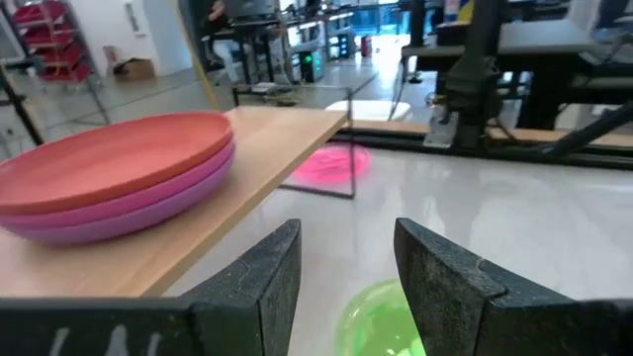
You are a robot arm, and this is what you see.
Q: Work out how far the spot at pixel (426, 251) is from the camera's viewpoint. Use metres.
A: Seen from the camera, the spot at pixel (426, 251) lies at a depth of 0.080 metres.
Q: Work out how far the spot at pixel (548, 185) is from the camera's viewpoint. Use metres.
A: Seen from the camera, the spot at pixel (548, 185) lies at a depth of 0.507 metres.
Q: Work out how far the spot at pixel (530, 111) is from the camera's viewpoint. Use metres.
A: Seen from the camera, the spot at pixel (530, 111) lies at a depth of 0.826 metres.
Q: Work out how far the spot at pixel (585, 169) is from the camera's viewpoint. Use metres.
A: Seen from the camera, the spot at pixel (585, 169) lies at a depth of 0.538 metres.
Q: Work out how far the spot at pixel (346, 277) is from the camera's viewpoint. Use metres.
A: Seen from the camera, the spot at pixel (346, 277) lies at a depth of 0.380 metres.
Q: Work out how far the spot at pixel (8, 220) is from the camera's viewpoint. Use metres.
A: Seen from the camera, the spot at pixel (8, 220) lies at a depth of 0.204 metres.
